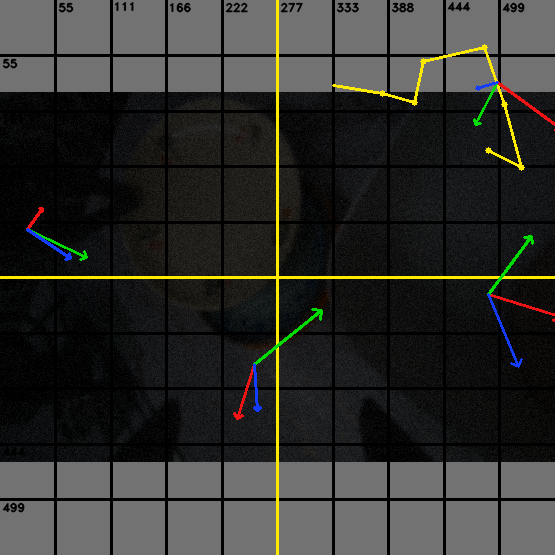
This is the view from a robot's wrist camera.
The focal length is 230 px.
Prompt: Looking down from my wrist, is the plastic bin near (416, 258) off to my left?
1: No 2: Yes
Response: 1

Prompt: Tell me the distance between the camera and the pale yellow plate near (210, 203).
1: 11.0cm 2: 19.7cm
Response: 2

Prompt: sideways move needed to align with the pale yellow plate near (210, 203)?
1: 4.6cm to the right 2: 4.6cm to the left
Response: 2

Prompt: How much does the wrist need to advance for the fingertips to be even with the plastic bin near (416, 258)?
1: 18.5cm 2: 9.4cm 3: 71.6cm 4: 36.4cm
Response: 2

